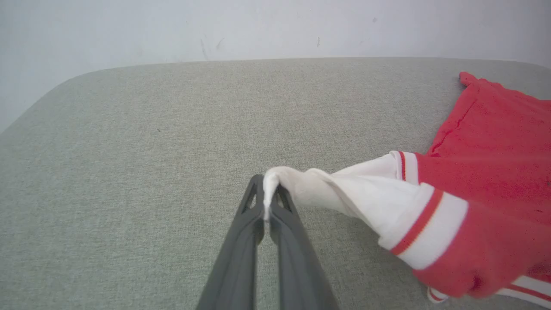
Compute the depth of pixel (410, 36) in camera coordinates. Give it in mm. roughly 527 millimeters
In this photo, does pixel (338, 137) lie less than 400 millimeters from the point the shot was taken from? yes
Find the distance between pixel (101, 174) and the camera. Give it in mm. roughly 186 millimeters
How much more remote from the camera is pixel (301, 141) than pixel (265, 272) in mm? roughly 73 millimeters
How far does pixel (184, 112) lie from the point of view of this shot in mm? roughly 249 millimeters
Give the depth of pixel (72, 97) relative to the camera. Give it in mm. roughly 297 millimeters
